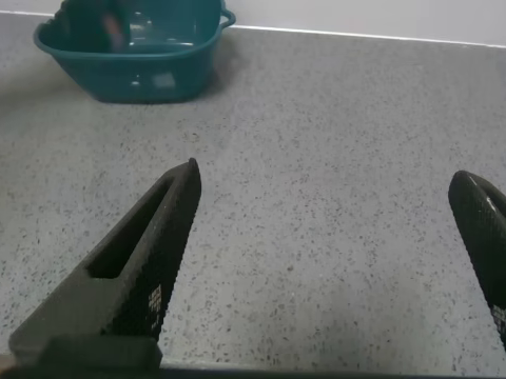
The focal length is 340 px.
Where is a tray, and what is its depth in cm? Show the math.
Position in the image: (134, 63)
Edges: (44, 52), (213, 52)
Span in pixels = 213 - 44 = 169 px
Actual span ~ 17.2 cm
Distance from the camera = focal length * actual span / span in pixels = 340 * 17.2 / 169 = 34.6 cm
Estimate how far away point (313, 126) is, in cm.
41.4
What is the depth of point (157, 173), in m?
0.352
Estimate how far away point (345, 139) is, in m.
0.399
